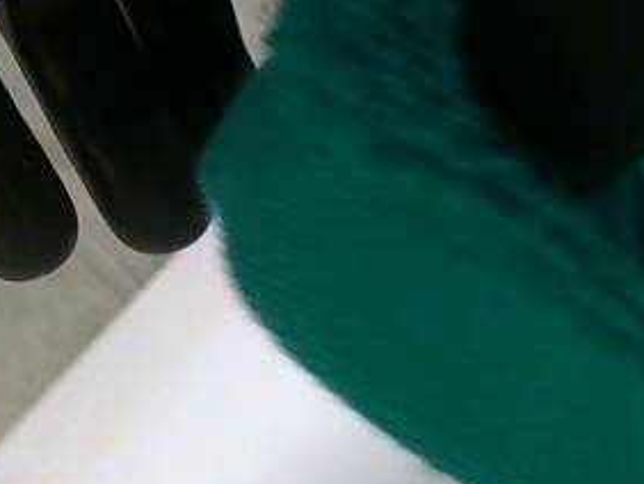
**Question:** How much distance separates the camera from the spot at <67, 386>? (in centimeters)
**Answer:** approximately 52.9 cm

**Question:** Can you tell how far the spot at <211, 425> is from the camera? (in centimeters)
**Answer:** approximately 33.7 cm

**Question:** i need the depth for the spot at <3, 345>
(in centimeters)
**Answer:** approximately 54.5 cm

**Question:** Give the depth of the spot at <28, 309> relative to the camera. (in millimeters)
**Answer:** approximately 554 mm

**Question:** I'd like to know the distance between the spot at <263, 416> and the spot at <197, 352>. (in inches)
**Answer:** approximately 4.2 in

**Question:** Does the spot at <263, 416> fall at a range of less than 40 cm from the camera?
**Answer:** yes

